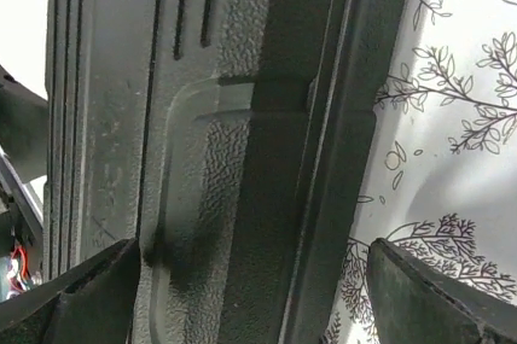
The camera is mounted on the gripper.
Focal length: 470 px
Input: How far in front of the tool tip does the black tool case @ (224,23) sit along the approach axis, ignoring sideways offset?
Output: 0.019 meters
